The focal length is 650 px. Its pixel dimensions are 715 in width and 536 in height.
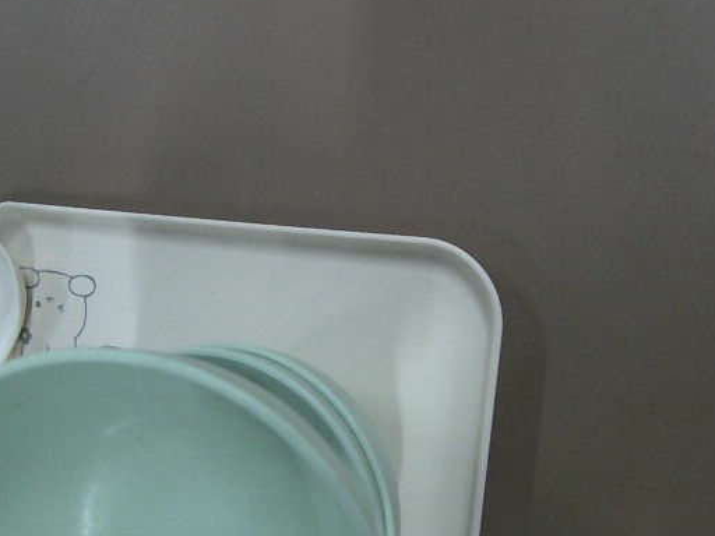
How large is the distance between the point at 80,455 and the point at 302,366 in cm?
10.8

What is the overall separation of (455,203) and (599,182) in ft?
0.18

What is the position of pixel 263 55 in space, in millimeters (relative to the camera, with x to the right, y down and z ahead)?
(-45, -102, 309)

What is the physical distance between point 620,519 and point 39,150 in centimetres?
34.4

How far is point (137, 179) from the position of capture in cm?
33.6

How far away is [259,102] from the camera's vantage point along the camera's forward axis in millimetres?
310

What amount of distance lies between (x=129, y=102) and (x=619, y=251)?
0.25m

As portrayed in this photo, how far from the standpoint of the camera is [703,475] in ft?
0.78

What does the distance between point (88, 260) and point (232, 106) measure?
0.381 ft

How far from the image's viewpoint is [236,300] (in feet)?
1.02

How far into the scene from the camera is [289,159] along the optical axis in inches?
11.92

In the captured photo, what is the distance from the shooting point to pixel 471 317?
267 mm

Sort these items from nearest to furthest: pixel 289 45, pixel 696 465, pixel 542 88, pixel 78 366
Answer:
pixel 78 366 < pixel 696 465 < pixel 542 88 < pixel 289 45

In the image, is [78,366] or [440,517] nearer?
[78,366]

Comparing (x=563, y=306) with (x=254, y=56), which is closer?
(x=563, y=306)

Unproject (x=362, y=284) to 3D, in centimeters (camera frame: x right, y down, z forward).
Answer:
(0.2, 0.7, 28.6)

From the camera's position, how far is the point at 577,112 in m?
0.26

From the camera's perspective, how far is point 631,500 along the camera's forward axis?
0.25 m

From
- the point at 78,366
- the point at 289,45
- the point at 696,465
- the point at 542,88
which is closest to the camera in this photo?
the point at 78,366

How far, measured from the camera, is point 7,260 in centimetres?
33.9

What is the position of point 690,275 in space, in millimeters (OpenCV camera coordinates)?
(122, 3, 241)

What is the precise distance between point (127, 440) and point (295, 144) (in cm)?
15.5

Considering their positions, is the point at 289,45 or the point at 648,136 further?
the point at 289,45
